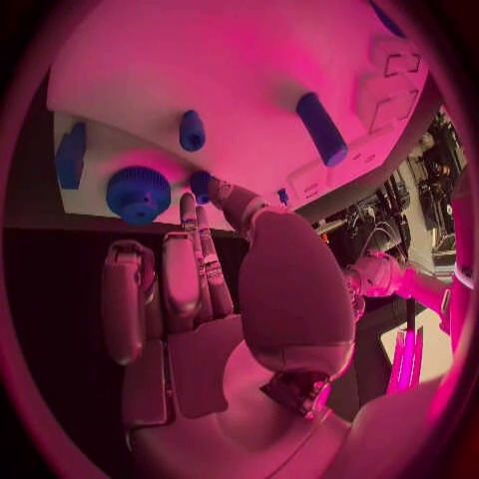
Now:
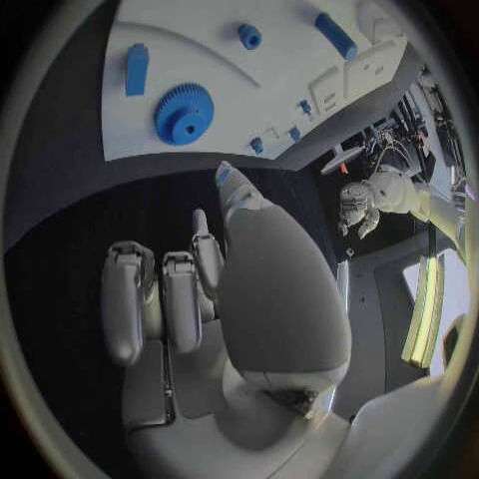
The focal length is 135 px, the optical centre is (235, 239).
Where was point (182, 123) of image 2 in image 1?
[131, 208]
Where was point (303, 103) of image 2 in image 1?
[281, 191]
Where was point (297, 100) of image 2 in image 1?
[274, 188]
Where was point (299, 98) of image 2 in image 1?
[276, 186]
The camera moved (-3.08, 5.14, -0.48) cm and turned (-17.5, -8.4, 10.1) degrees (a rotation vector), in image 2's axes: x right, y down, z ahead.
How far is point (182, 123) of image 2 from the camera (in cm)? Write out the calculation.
In image 1: (131, 208)
Lens distortion: too large to triangulate
Depth by eye ≈ 10.0 cm
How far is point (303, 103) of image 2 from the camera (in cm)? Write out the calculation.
In image 1: (281, 191)
Lens distortion: too large to triangulate
Depth by eye ≈ 16.0 cm
